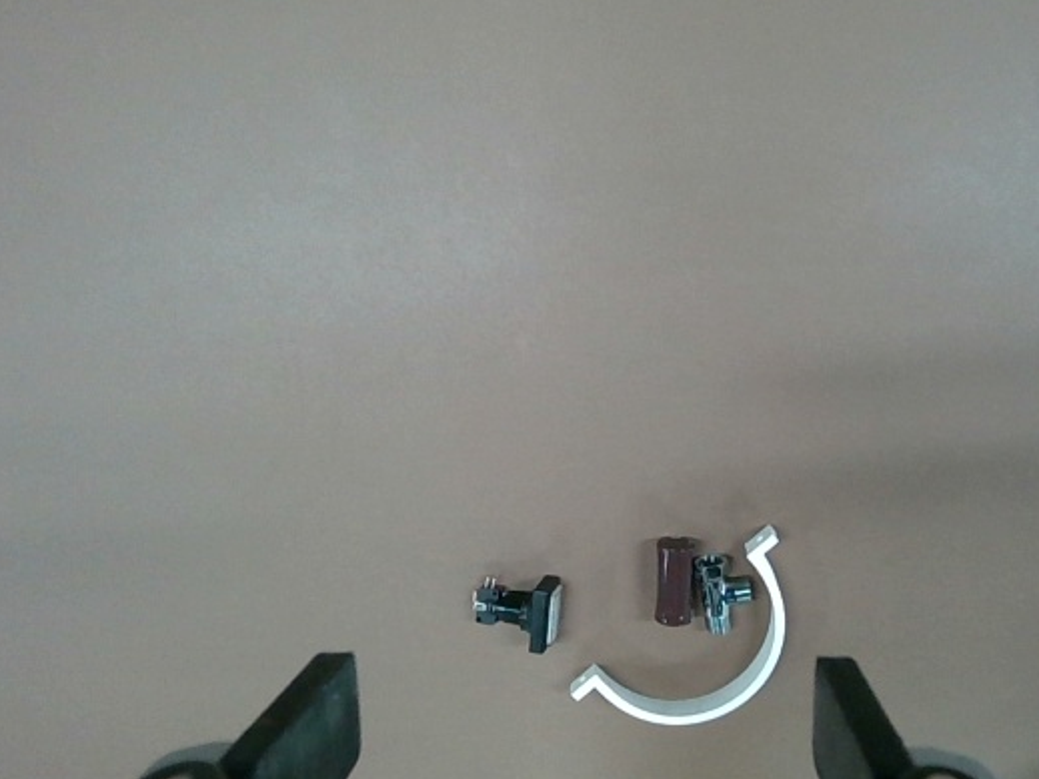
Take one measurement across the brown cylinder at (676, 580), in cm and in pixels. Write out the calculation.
Physical size ≈ 6.5 cm
Edges: (675, 626), (677, 537)
Size in pixels = √((677 - 675)² + (626 - 537)²) = 89 px
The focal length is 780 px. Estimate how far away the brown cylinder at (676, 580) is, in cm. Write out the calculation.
Distance from the camera = focal length · physical size / size in pixels = 780 · 6.5 / 89 = 57.0 cm
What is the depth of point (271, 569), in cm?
59.5
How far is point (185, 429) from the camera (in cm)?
57.8
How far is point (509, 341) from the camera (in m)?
0.569
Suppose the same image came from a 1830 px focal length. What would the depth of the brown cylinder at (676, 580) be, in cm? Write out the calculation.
Distance from the camera = focal length · physical size / size in pixels = 1830 · 6.5 / 89 = 133.7 cm
